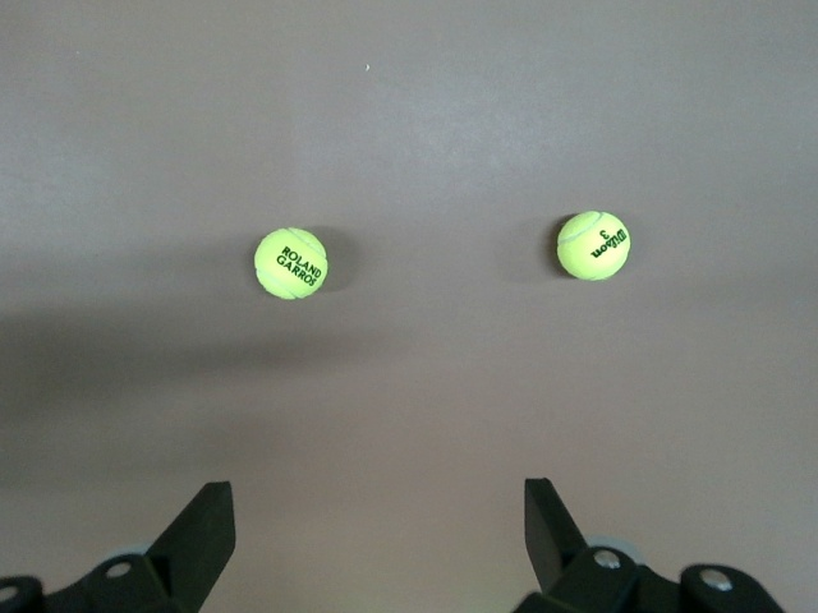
Operator: Quick one: depth of the yellow-green tennis ball @ 594,242? Round it.
Robot: Close to 46 centimeters.
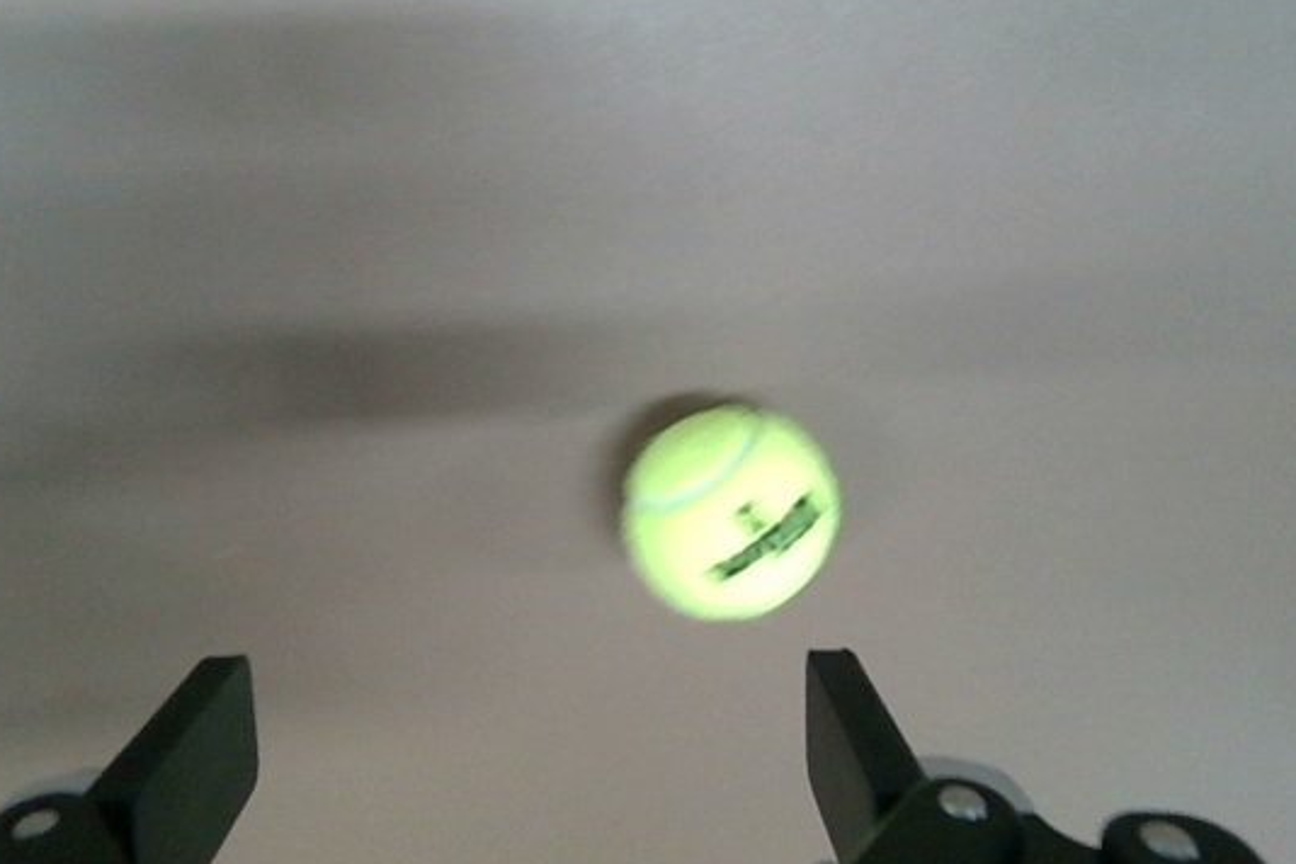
Operator: Quick one: depth of the yellow-green tennis ball @ 729,518? Round it.
Robot: Close to 29 centimeters.
